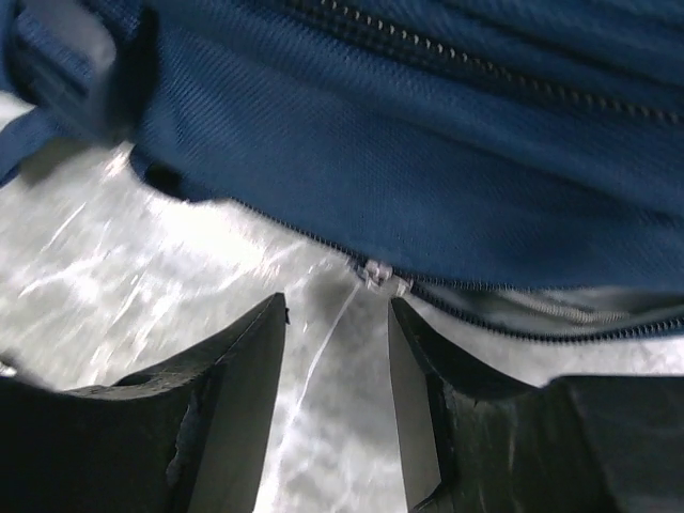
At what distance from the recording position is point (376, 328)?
0.18 m

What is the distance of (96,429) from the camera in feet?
0.15

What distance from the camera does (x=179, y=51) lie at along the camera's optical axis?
0.09m

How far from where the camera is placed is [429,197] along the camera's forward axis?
0.08 m

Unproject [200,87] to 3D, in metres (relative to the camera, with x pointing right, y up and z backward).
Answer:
(-0.032, 0.036, -0.090)

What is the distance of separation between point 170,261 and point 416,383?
0.431 feet

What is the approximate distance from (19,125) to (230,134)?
129 millimetres

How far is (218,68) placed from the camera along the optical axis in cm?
8.5

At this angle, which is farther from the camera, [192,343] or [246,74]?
[192,343]

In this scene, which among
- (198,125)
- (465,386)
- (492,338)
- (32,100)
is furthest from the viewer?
(492,338)

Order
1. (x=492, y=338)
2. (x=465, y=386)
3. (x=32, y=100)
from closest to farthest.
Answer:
(x=465, y=386) → (x=32, y=100) → (x=492, y=338)

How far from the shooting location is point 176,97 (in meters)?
0.10

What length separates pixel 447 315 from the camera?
0.17 meters

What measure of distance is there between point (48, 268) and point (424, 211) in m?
0.17

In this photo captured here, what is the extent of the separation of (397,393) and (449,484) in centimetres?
5.4

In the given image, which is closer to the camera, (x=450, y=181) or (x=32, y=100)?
(x=450, y=181)

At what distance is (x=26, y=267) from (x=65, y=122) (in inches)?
4.12

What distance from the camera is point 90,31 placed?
8.8 centimetres

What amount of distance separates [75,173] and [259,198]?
11.9 centimetres

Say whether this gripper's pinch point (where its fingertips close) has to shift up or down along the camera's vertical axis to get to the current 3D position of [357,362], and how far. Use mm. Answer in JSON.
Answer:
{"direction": "down", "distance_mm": 28}

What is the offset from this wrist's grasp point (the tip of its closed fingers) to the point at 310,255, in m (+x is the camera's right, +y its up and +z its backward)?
(-0.011, 0.018, -0.026)

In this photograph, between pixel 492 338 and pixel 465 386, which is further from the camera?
pixel 492 338

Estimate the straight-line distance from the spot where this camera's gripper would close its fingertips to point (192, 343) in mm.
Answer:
73

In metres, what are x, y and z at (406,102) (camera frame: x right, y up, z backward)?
(0.009, 0.025, -0.070)

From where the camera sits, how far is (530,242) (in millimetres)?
83

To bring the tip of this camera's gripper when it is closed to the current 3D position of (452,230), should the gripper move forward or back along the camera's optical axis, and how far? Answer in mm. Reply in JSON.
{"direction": "back", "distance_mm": 61}

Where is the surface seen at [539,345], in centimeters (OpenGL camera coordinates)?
(7.8, -3.8, -17.4)
